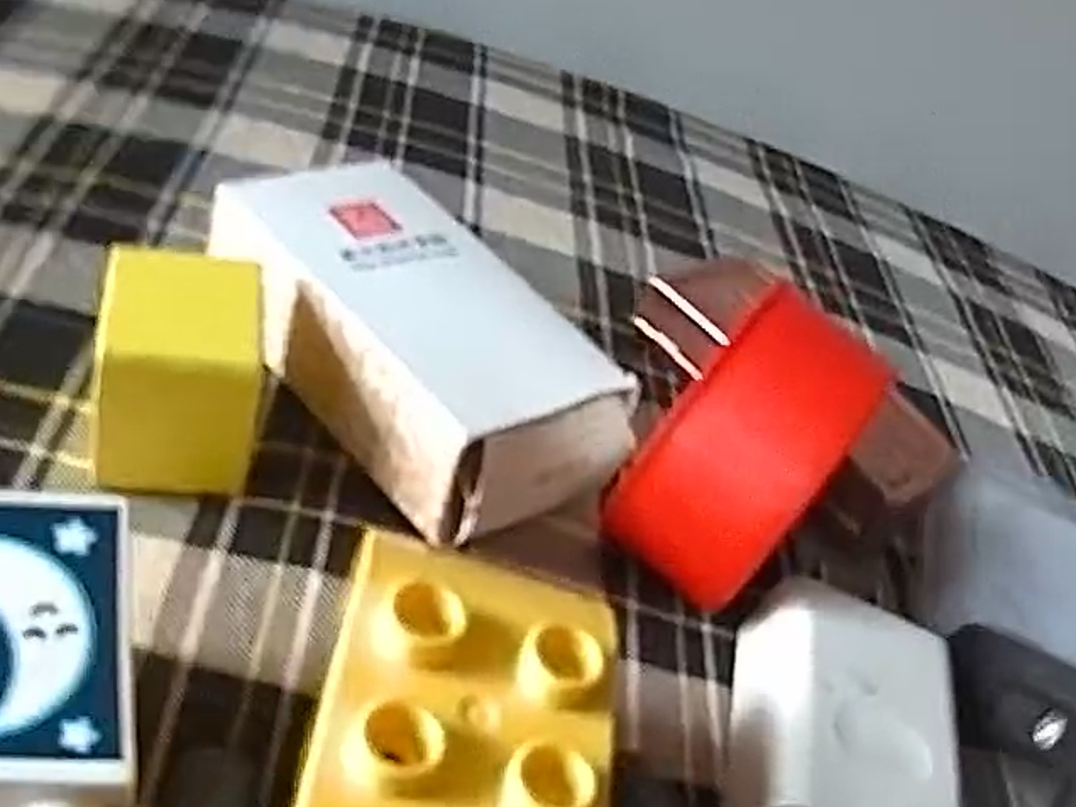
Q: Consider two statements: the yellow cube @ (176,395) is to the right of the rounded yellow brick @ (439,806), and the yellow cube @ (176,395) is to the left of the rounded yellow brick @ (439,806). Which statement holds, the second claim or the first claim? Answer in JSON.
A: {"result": "the second claim"}
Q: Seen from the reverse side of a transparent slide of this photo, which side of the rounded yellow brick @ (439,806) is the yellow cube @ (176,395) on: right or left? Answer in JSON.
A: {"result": "right"}
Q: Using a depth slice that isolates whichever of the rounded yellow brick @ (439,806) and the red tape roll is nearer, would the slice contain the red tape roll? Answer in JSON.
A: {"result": "no"}
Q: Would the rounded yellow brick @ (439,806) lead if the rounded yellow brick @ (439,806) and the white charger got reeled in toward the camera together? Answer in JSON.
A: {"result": "yes"}
